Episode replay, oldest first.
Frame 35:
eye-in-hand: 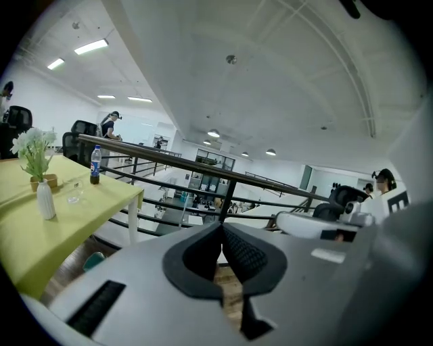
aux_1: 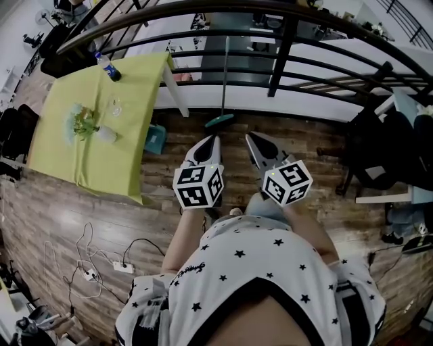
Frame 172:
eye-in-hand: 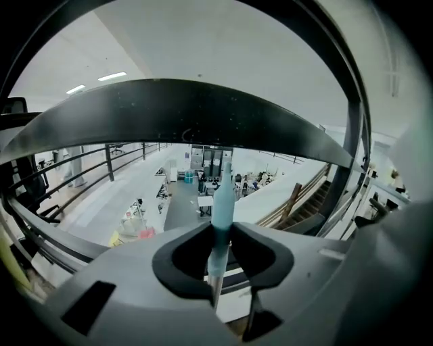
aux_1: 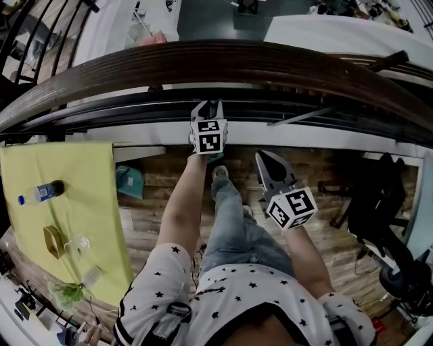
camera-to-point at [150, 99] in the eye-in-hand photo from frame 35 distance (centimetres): 329
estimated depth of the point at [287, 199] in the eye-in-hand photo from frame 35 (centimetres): 327
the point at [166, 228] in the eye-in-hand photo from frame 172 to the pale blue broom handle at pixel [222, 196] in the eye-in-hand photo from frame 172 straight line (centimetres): 466
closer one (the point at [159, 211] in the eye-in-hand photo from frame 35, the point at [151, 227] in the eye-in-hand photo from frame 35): point at [151, 227] in the eye-in-hand photo from frame 35
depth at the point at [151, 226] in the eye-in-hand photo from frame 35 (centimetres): 335
